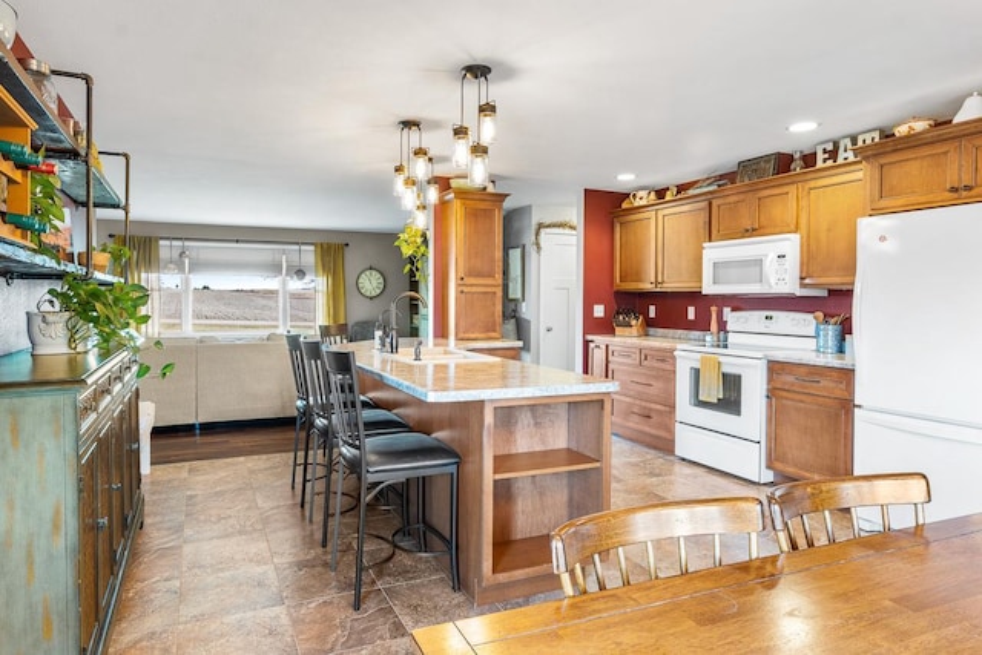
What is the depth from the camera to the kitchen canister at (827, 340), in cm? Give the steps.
Opposite edges: (829, 323), (829, 354)
Physical size across the view ≈ 21.2 cm
Size in pixels = 354 - 323 = 31 px
Focal length ≈ 630 px
Distance from the camera = focal length × physical size / size in pixels = 630 × 21.2 / 31 = 430.8 cm
